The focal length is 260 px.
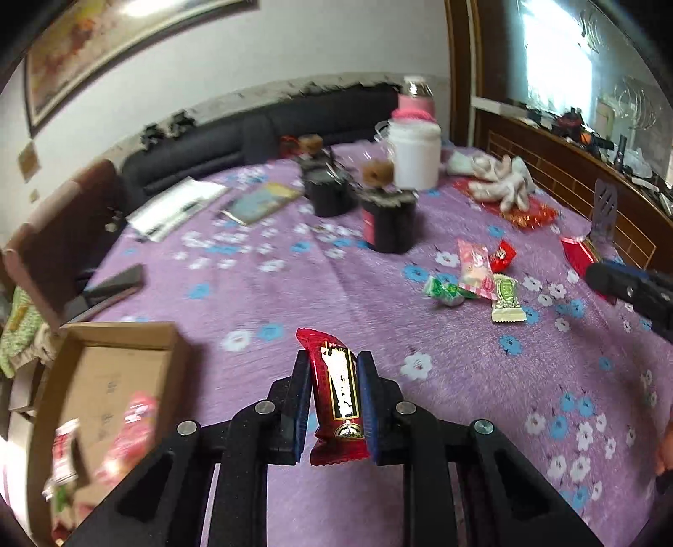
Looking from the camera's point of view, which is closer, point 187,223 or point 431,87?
point 187,223

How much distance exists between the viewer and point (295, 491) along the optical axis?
0.415 ft

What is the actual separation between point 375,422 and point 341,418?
0.098ft

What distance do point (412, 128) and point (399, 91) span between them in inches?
50.30

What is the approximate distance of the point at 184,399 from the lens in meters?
0.17

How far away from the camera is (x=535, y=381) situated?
0.503ft

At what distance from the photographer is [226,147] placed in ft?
3.62

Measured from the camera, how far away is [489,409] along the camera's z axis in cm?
14.8

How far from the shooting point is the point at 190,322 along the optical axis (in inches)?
9.12

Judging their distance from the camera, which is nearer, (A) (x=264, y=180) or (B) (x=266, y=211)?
(B) (x=266, y=211)

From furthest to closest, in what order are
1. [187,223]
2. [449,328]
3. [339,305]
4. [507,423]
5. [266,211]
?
[187,223] > [266,211] > [339,305] > [449,328] > [507,423]

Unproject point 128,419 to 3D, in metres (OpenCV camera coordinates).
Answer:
(-0.167, 0.106, 0.141)

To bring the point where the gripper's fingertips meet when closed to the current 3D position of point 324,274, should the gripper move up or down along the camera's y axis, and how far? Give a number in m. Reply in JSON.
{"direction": "up", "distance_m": 0.050}

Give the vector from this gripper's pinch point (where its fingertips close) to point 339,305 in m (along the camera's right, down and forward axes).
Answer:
(0.006, -0.021, 0.099)

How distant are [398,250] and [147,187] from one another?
1476mm

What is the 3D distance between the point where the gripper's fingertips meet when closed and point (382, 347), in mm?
78

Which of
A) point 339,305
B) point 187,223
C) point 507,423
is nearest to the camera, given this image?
point 507,423

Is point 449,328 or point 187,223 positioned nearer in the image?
point 449,328

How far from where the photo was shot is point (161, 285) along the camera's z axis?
28.0 centimetres

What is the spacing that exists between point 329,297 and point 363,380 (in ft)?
0.47

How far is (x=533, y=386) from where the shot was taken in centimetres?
15.1

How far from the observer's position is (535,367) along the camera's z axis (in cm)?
16.1

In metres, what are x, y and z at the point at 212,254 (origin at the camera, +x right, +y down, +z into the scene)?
(-0.157, -0.046, 0.311)

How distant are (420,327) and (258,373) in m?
0.14

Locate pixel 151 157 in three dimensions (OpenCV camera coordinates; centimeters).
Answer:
(-99.0, -72.7, 101.7)

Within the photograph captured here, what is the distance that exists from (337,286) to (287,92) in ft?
4.90

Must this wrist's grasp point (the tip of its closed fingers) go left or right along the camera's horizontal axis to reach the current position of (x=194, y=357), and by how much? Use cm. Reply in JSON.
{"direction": "left", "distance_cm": 12.3}
